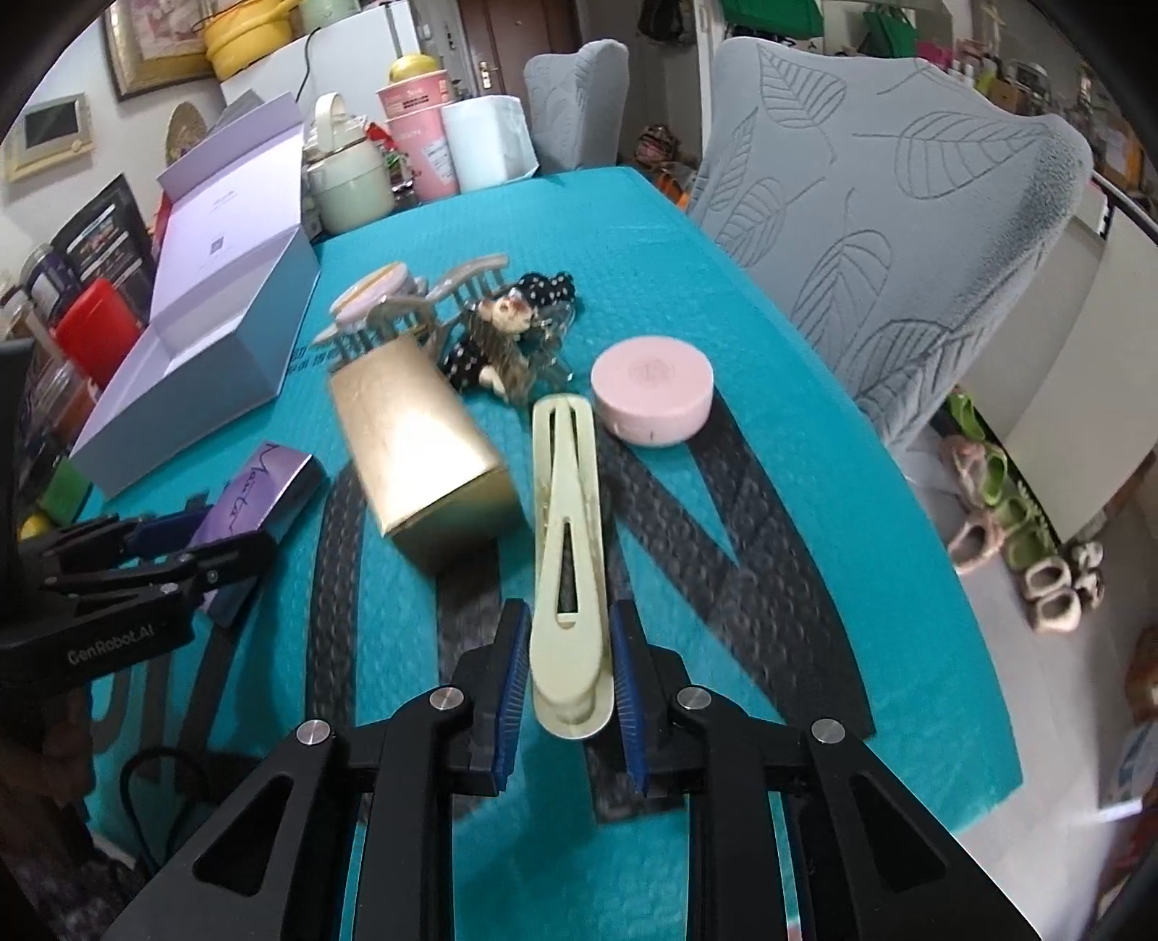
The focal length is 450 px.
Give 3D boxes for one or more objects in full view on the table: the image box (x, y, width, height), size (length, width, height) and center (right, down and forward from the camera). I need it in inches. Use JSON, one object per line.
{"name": "gold box", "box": [329, 337, 196, 238], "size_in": [3.8, 1.7, 1.5], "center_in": [-2.5, -0.4, 6.6]}

